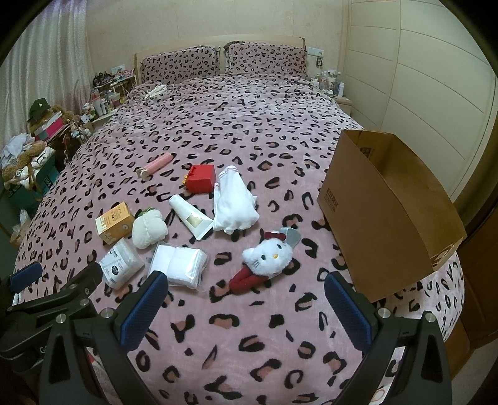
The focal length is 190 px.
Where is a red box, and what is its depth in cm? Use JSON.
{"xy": [201, 178], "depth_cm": 37.1}
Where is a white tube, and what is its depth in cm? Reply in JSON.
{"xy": [194, 220], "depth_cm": 33.5}
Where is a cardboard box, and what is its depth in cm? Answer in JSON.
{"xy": [115, 224], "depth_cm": 30.5}
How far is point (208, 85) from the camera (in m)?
1.055
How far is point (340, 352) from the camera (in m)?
0.196
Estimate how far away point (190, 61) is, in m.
1.227
